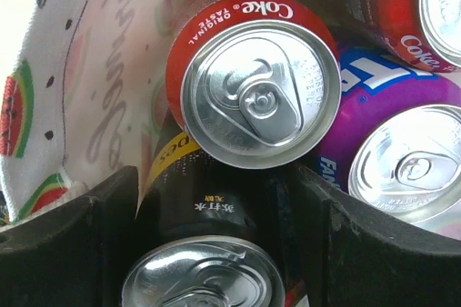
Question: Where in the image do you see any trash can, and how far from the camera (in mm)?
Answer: no trash can visible

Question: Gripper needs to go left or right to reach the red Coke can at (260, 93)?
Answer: right

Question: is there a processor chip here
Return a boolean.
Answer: false

